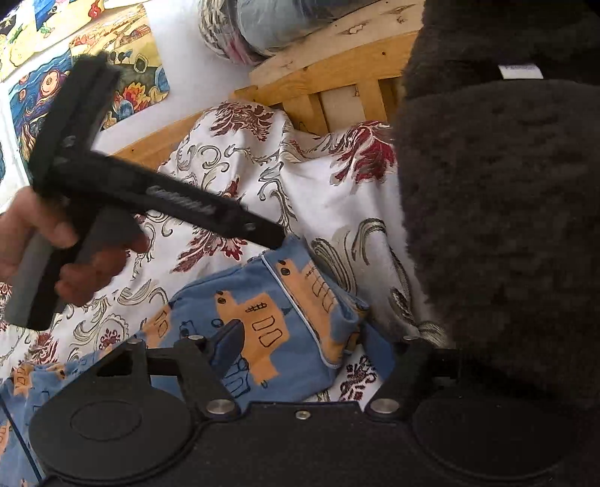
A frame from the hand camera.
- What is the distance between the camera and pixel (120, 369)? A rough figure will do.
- 7 centimetres
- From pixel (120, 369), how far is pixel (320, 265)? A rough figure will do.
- 14 centimetres
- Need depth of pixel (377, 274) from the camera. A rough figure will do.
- 13 centimetres
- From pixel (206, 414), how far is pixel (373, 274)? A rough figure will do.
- 11 centimetres
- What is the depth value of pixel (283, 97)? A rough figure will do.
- 55 centimetres
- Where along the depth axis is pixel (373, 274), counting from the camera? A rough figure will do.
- 14 centimetres
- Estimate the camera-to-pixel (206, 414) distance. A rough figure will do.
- 5 centimetres
